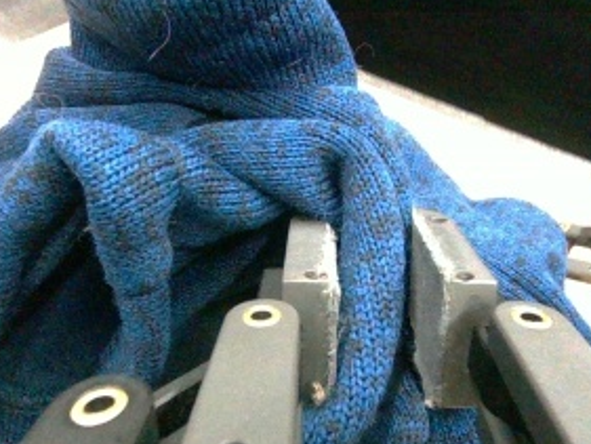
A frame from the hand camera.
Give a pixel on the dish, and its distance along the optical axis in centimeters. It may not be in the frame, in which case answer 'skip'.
skip
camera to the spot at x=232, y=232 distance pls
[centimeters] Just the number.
9.7
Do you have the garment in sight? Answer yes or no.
Yes
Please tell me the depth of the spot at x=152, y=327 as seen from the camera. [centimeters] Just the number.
9.0
